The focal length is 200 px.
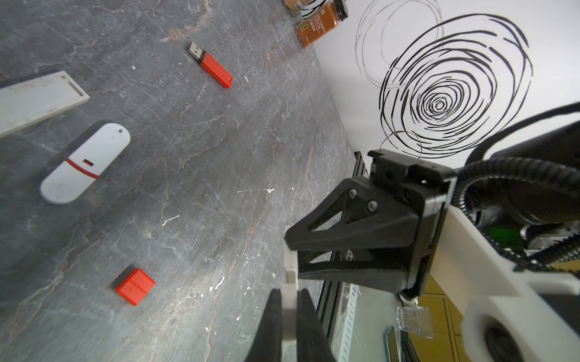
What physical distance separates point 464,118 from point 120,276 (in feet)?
2.446

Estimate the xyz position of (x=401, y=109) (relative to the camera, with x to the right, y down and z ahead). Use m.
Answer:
(0.327, -0.200, 0.585)

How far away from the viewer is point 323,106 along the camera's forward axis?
501 millimetres

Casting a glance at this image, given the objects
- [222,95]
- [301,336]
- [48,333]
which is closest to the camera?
[301,336]

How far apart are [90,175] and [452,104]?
71.8cm

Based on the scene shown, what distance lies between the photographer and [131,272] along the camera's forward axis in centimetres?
14.3

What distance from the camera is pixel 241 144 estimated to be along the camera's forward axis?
0.254 m

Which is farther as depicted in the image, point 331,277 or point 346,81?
point 346,81

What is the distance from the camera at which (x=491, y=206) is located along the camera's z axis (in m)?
0.163

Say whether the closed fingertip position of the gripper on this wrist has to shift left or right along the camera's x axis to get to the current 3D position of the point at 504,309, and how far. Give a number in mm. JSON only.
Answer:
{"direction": "right", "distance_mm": 92}

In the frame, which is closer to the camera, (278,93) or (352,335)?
(278,93)

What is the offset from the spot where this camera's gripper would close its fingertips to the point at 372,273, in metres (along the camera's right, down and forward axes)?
(0.056, 0.006, 0.039)

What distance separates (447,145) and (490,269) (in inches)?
24.82

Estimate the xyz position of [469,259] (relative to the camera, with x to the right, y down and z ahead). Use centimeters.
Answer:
(10.2, 4.0, 11.3)

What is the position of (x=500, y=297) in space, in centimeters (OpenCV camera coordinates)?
(9.3, 4.7, 8.9)

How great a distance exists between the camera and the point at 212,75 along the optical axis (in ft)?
0.762

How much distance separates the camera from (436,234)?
0.135 metres

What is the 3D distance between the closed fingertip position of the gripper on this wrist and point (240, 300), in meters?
0.141

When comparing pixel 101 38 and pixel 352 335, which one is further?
pixel 352 335

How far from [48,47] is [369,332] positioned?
620mm

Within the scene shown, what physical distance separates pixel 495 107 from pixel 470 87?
0.080 metres

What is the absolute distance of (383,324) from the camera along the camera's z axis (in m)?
0.553

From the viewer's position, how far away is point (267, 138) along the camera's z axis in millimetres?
297

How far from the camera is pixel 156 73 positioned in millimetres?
184

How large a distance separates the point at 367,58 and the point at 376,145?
0.245 m

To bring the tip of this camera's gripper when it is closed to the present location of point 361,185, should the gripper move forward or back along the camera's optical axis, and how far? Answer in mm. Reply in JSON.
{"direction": "forward", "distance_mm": 61}

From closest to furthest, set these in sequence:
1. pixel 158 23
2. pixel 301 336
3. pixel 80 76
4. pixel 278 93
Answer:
pixel 301 336 → pixel 80 76 → pixel 158 23 → pixel 278 93
